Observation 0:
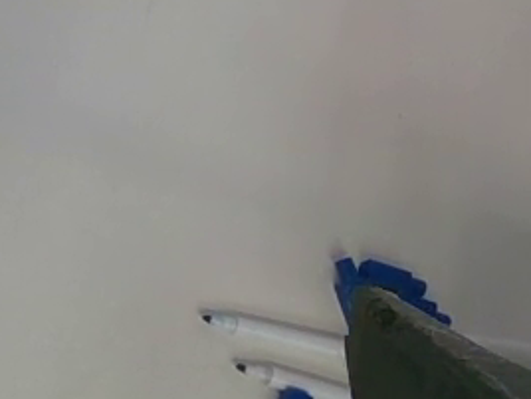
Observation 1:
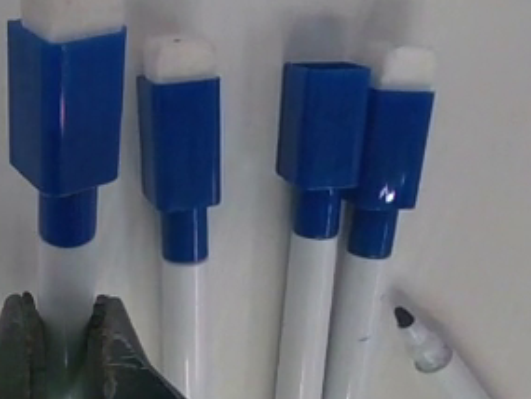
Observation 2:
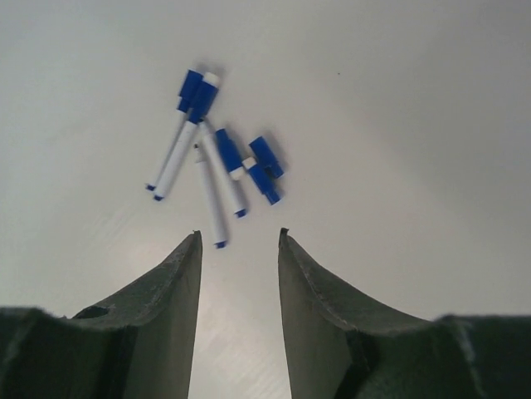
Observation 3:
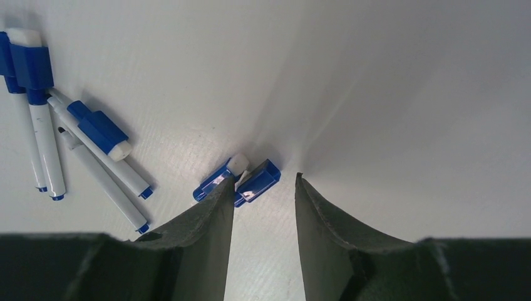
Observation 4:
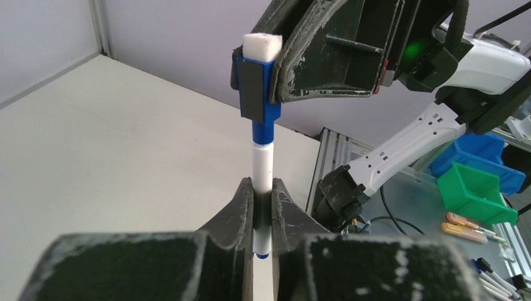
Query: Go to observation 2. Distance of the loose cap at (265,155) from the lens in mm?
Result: 275
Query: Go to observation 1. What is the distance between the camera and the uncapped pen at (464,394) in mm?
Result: 193
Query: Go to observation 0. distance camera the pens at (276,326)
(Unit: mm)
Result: 409
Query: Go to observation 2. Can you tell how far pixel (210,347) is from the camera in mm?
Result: 299
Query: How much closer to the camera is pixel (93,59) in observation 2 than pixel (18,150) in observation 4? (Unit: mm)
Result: 221
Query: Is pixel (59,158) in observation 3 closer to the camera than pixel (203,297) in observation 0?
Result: Yes
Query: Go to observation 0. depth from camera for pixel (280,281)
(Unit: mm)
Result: 421
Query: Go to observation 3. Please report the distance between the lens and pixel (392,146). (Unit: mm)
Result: 141
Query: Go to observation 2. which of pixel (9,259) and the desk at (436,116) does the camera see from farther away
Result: pixel (9,259)
